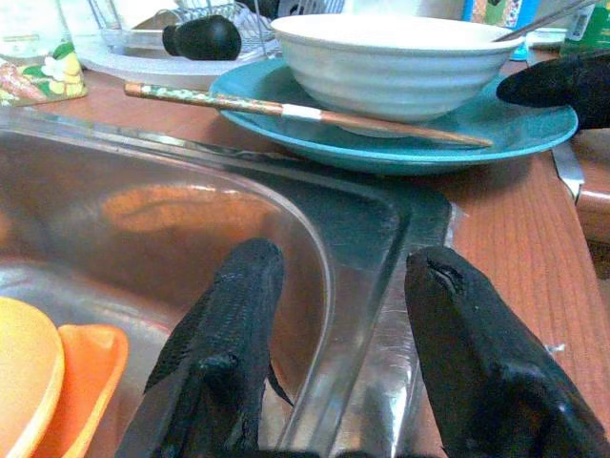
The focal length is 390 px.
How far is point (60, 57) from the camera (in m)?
0.344
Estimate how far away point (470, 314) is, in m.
0.069
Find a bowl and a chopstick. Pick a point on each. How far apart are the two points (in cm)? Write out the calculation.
Bowl: at (405, 69), depth ≈ 20.4 cm
Chopstick: at (134, 90), depth ≈ 20.3 cm
Difference in the image plane ≈ 14.4 cm
Depth difference = 20.4 − 20.3 = 0.1 cm
Total distance = √(difference in the image plane² + depth difference²) = √(14.4² + 0.1²) = 14.4 cm
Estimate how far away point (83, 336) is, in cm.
26.8
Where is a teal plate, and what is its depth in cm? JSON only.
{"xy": [519, 131], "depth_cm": 24.9}
